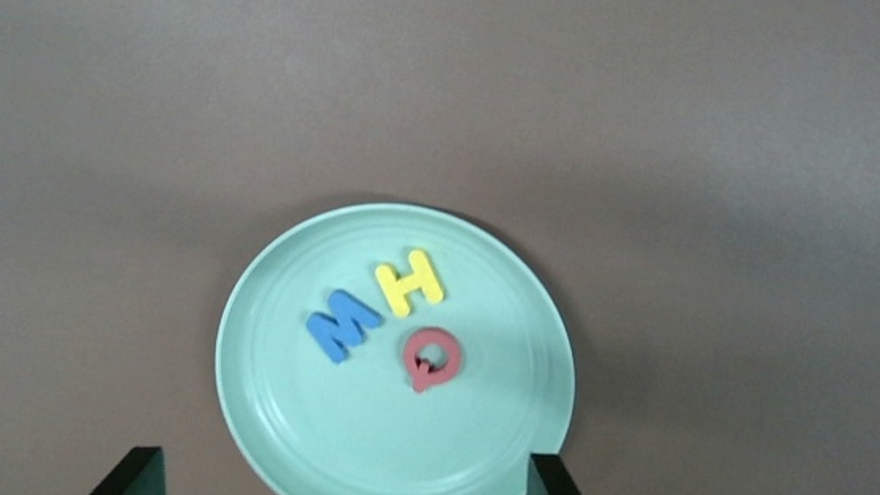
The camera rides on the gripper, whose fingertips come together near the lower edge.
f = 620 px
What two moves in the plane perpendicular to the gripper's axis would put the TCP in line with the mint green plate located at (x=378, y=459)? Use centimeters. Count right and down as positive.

[0.5, 8.2]

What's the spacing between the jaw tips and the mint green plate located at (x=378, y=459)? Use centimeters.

21.8

